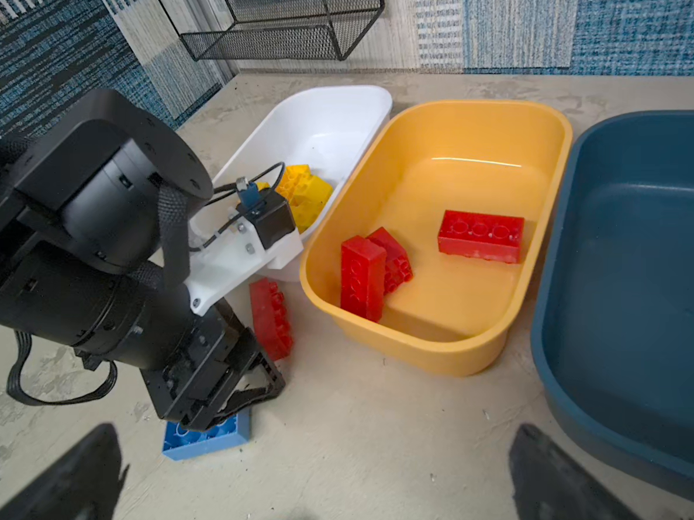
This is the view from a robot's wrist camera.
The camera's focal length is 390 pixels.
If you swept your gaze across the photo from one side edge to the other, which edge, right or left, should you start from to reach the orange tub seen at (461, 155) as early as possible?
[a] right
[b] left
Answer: [a]
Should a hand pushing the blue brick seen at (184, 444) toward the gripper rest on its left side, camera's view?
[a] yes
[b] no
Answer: [a]
